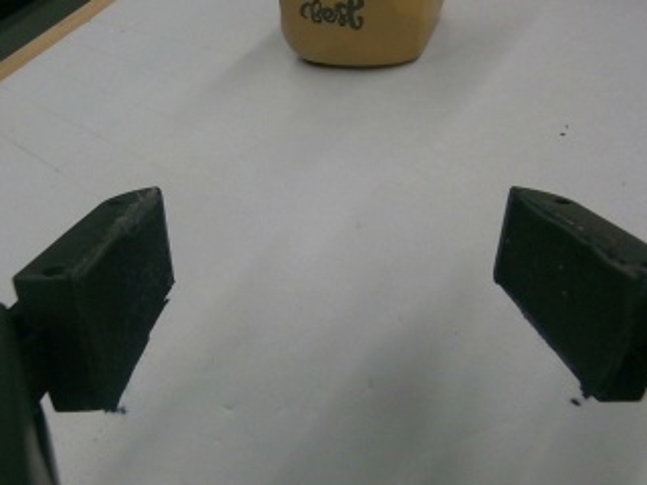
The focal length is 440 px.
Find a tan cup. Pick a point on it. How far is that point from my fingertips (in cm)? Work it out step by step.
Where the fingertips would meet: at (331, 224), depth: about 10.8 cm
Tan cup: at (342, 33), depth: about 20.8 cm
Ahead = object depth - fingertip depth = 20.8 - 10.8 = 10.0 cm
Right of the fingertips: about 1.0 cm
Down from the fingertips: about -9.5 cm
Total distance = sqrt(ahead^2 + right^2 + down^2) = sqrt(10.0^2 + 1.0^2 + (-9.5)^2) = 13.8 cm
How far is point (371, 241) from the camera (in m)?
0.163
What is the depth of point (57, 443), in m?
0.144
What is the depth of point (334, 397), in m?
0.132
